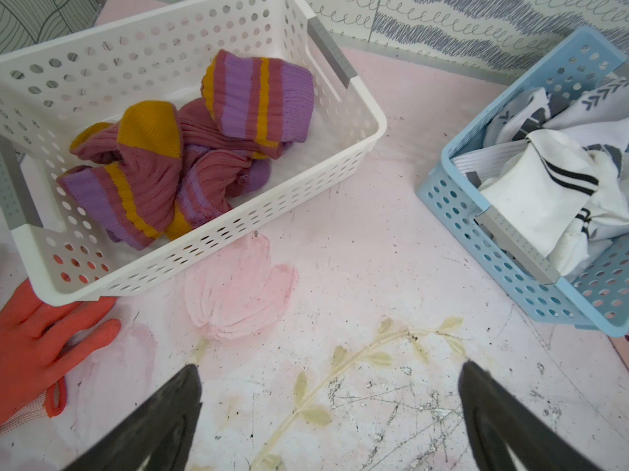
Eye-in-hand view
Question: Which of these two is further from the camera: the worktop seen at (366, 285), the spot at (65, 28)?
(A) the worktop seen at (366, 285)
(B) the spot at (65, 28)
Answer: (B) the spot at (65, 28)

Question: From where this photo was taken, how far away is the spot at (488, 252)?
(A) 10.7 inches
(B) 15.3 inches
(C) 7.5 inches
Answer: (A) 10.7 inches

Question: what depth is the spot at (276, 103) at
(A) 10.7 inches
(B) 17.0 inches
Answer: (A) 10.7 inches

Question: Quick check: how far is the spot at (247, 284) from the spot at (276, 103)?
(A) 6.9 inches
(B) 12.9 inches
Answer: (A) 6.9 inches

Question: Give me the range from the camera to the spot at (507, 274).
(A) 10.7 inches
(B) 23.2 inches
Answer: (A) 10.7 inches

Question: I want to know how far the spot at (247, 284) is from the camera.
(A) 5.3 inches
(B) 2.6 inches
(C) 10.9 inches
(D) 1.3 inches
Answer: (C) 10.9 inches

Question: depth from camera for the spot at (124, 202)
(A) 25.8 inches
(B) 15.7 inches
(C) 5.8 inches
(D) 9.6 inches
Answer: (D) 9.6 inches

